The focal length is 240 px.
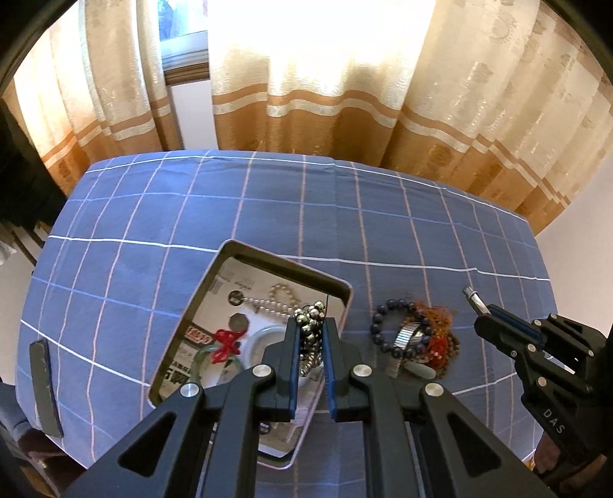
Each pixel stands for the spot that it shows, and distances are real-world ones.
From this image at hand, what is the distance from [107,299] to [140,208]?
0.508ft

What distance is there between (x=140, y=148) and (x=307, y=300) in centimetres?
72.8

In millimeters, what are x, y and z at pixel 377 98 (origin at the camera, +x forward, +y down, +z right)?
(555, -493, 204)

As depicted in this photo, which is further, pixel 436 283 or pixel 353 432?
pixel 436 283

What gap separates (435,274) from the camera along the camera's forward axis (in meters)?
0.31

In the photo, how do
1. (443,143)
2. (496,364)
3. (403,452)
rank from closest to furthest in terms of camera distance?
(403,452) < (496,364) < (443,143)

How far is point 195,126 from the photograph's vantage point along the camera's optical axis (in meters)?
0.68

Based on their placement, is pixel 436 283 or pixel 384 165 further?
pixel 384 165

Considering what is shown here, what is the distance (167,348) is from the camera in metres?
0.18

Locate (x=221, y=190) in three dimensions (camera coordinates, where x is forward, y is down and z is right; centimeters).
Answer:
(33.3, -11.3, -13.4)

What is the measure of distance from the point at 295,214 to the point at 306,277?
0.11 m

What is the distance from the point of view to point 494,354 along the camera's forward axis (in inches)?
10.14

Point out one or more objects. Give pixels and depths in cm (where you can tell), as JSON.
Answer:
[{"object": "pale ring-shaped bangle", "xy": [260, 336]}, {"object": "red knot", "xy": [226, 340], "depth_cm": 23.4}, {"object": "ball-chain necklace", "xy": [310, 336]}, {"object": "dark bead bracelet", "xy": [379, 325]}, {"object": "worktop", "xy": [267, 214], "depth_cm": 32.3}, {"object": "green bangle", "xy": [204, 352]}]

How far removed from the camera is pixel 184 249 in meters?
0.28

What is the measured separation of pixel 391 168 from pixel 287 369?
0.84m

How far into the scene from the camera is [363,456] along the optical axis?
190 millimetres

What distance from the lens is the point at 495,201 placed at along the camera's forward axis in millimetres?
872

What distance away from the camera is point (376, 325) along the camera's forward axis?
25.9 centimetres
